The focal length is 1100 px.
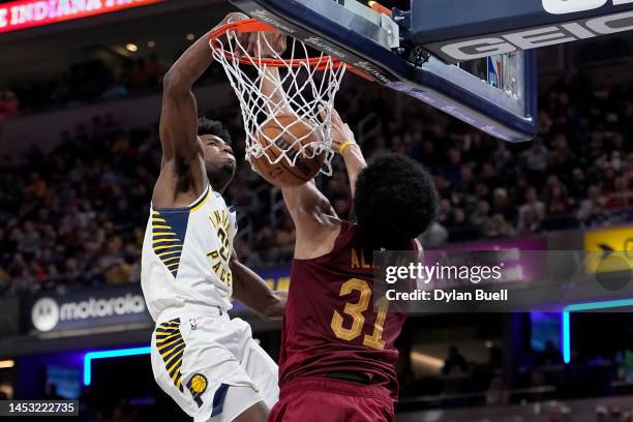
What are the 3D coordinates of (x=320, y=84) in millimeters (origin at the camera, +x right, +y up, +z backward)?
(15, 533, -4609)

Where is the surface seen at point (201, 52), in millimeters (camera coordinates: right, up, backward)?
(-460, 633, -4367)

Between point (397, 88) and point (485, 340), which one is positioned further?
point (485, 340)

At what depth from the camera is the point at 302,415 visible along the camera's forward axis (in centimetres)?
363

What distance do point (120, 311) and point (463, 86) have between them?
32.9ft

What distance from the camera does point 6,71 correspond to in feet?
68.7

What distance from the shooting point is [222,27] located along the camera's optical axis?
429cm

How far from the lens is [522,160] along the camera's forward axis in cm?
1335

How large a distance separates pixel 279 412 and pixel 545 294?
25.6 ft

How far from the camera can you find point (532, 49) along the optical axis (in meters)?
4.41

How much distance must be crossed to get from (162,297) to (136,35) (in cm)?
1330

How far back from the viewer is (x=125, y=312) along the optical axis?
13.7m

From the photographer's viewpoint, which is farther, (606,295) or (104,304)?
(104,304)

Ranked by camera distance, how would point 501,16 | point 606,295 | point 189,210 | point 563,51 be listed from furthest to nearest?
point 563,51 > point 606,295 > point 189,210 > point 501,16

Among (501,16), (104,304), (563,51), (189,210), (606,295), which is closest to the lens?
(501,16)

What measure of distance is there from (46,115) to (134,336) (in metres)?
7.83

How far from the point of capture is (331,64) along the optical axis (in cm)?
438

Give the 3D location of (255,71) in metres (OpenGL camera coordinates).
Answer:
(-0.27, 0.61, -4.83)

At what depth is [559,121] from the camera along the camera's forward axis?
14.1 meters

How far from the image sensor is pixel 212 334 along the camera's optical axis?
14.2 feet

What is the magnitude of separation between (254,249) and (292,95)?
9.20 metres

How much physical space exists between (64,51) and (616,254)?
40.1ft

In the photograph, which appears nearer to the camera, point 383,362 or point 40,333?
point 383,362
